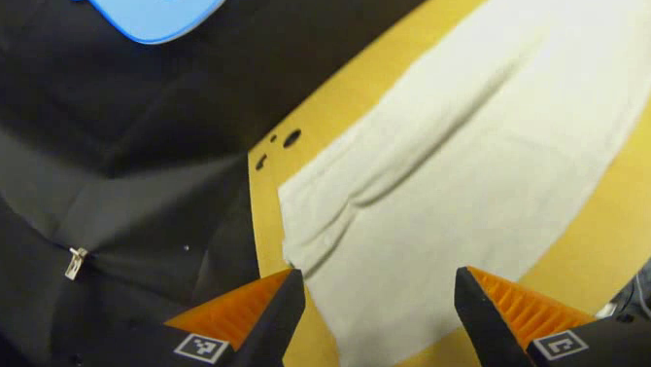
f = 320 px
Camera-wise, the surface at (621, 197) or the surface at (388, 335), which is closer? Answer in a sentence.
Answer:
It's the surface at (621, 197).
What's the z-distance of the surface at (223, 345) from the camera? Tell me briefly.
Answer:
About 9.1 cm.
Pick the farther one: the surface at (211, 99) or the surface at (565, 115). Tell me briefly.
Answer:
The surface at (211, 99).
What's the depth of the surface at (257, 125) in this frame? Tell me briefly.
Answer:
Roughly 76.8 cm from the viewpoint.
